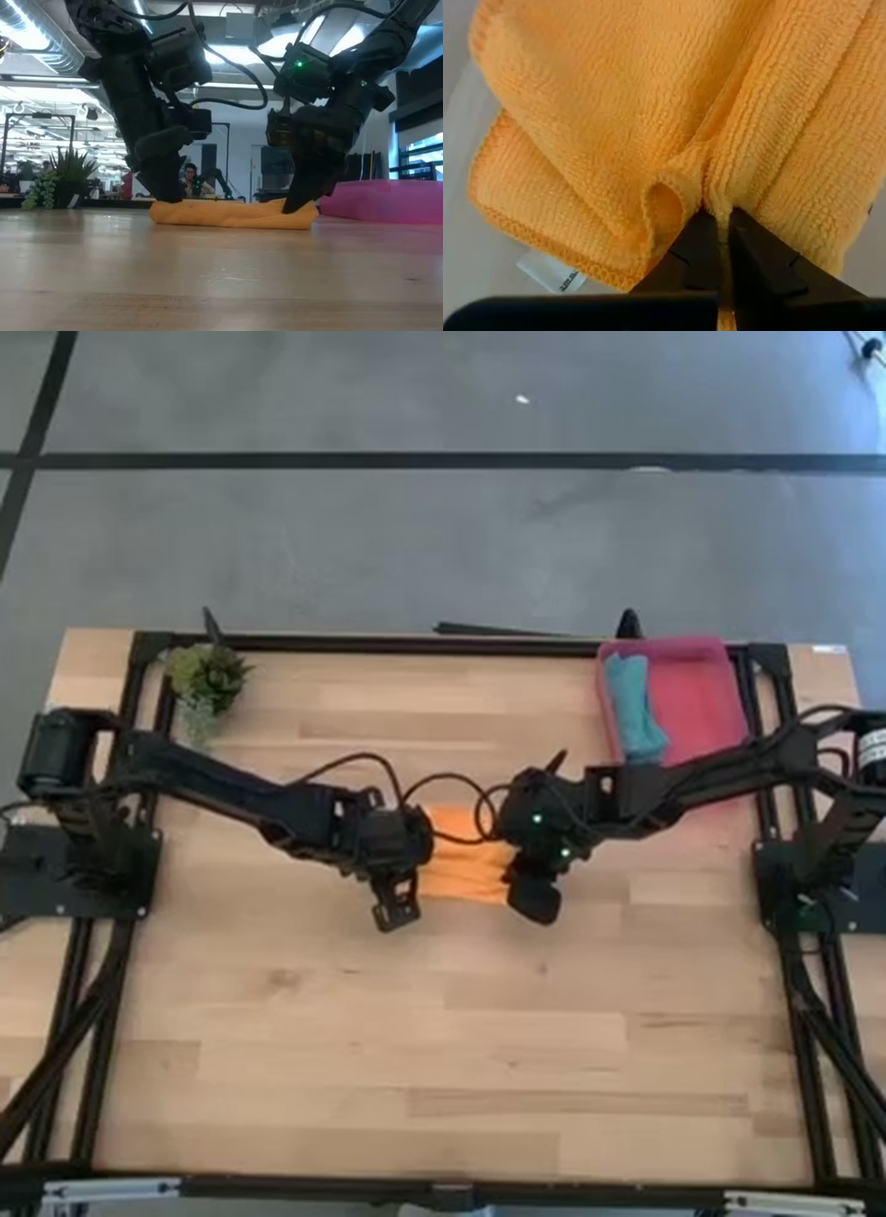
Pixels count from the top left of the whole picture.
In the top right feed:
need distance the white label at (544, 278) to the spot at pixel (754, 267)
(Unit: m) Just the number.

0.071

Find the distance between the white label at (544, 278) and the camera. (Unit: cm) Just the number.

11.1

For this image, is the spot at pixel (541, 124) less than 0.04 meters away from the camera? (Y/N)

N.

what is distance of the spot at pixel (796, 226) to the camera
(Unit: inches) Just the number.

3.7

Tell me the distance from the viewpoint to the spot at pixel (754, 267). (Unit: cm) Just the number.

6.9

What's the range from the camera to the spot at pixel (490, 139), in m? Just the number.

0.112

